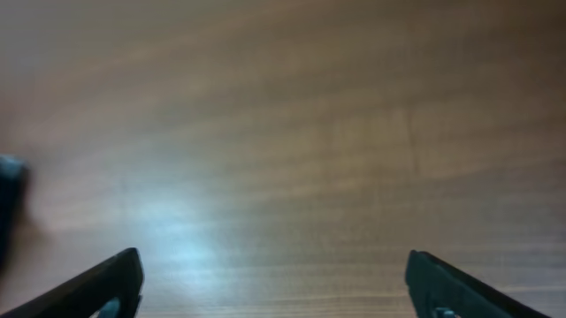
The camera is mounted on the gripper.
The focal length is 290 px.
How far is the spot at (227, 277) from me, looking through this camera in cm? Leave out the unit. 36.0
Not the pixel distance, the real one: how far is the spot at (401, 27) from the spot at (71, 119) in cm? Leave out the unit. 63.6
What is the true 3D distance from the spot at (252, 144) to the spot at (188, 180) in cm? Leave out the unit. 11.2
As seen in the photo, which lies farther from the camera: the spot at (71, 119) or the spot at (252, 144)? spot at (71, 119)
